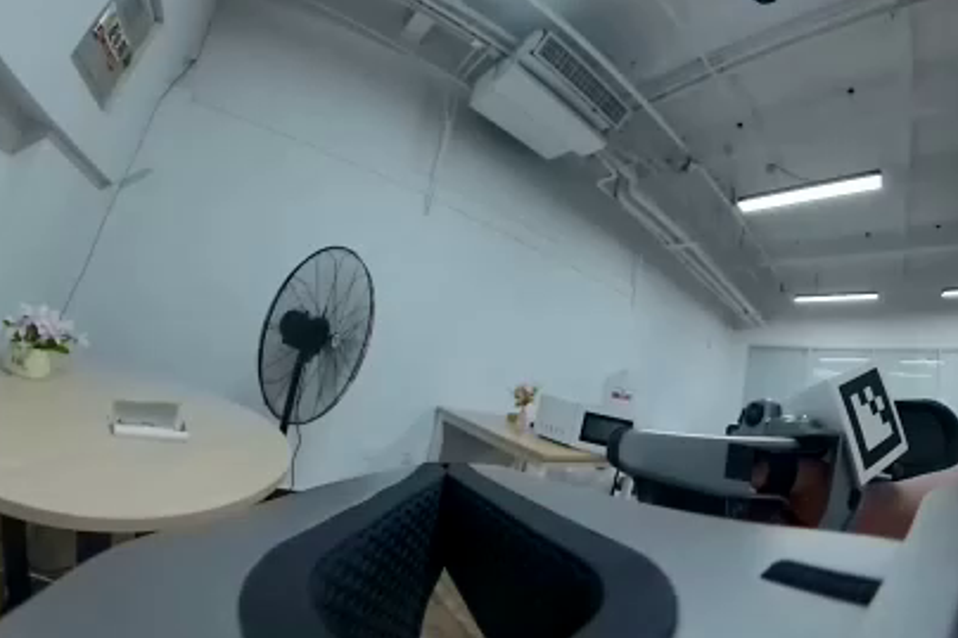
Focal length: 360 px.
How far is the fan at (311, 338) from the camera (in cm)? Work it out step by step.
Physical size ≈ 46.3 cm
Edges: (264, 320), (361, 359)
Size in the image = √((361 - 264)² + (359 - 320)²) = 105 px
Distance from the camera = focal length × physical size / size in the image = 360 × 46.3 / 105 = 158.7 cm
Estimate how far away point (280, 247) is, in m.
2.052
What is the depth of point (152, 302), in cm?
167.6
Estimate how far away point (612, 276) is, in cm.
358.6
